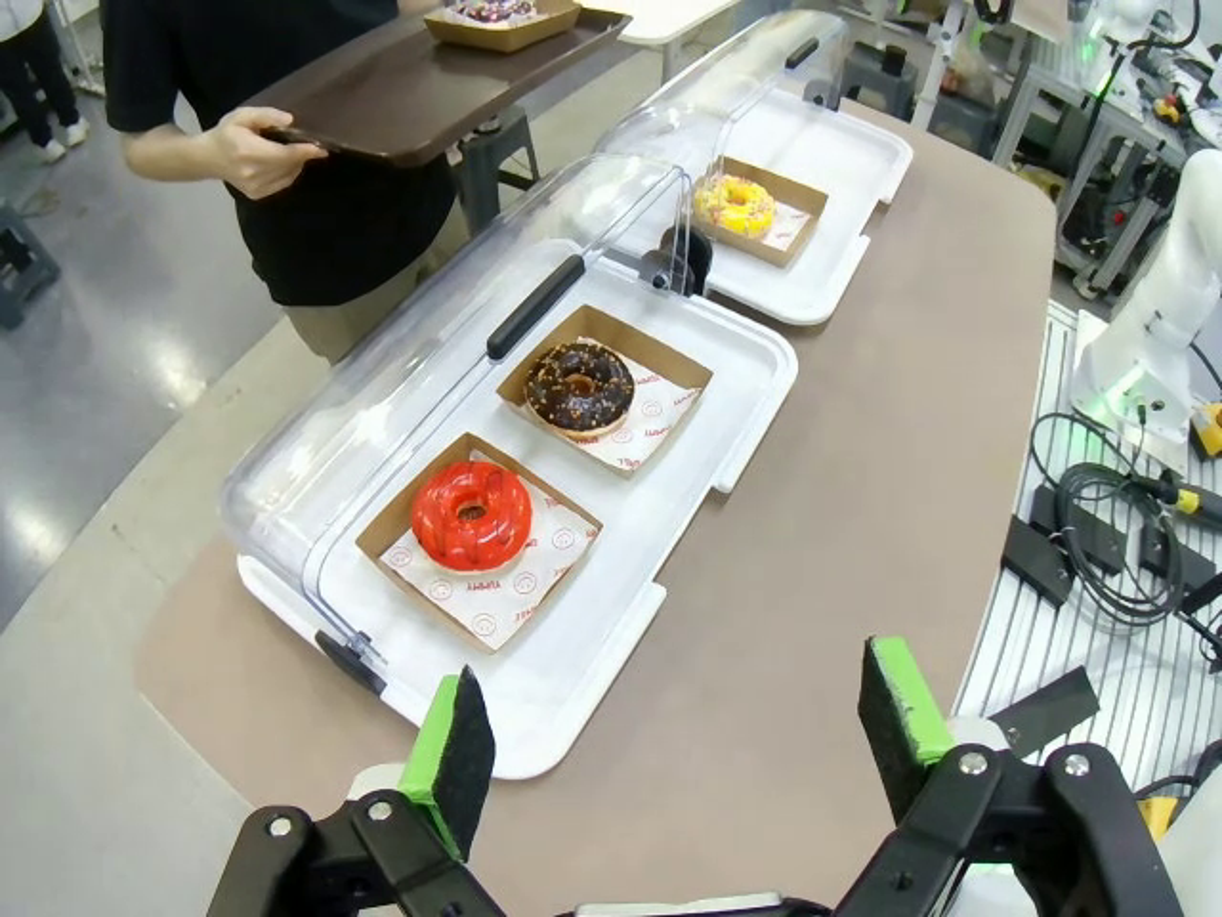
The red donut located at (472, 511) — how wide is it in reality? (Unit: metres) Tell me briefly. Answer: That'd be about 0.089 m.
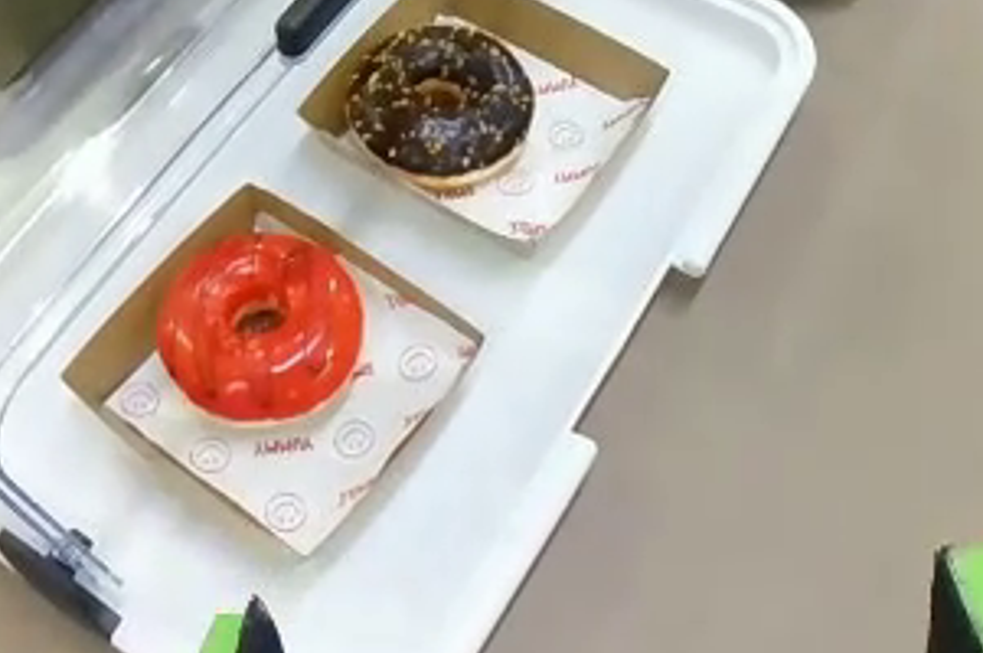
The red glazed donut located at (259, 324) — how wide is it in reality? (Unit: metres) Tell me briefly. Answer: That'd be about 0.089 m.
